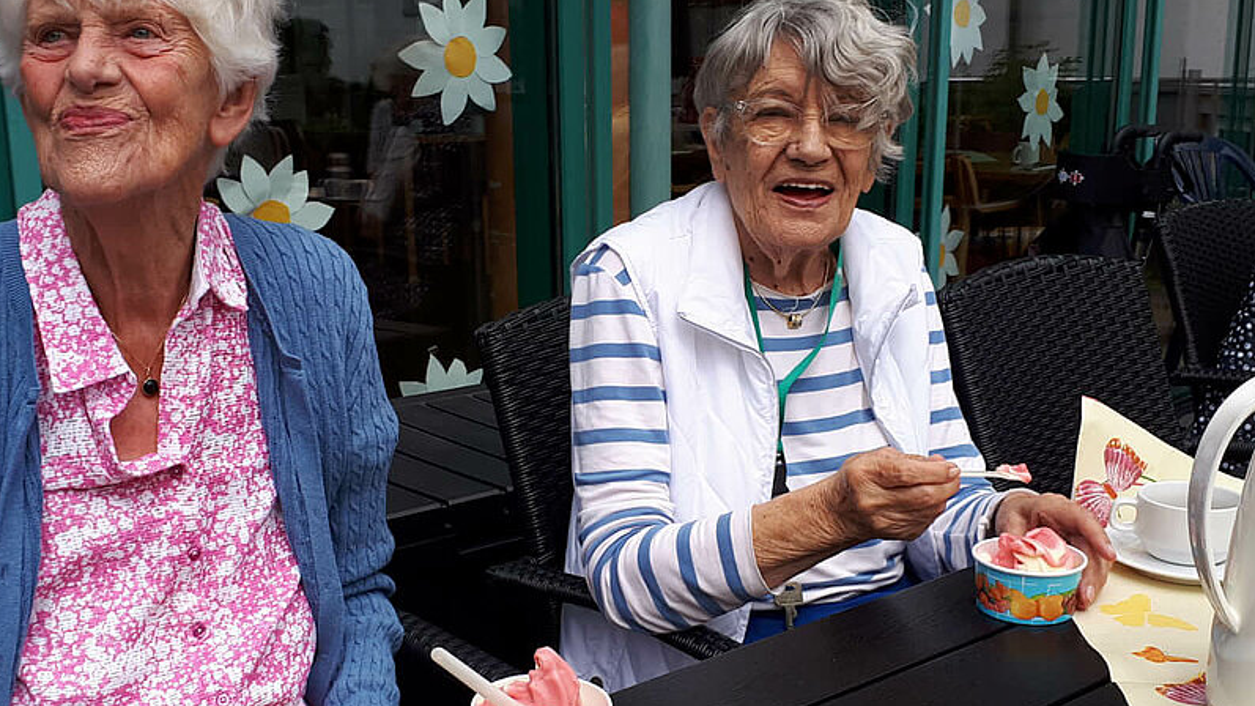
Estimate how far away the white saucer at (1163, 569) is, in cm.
162.5
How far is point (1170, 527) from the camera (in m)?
1.619
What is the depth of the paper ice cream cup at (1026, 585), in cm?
146.2
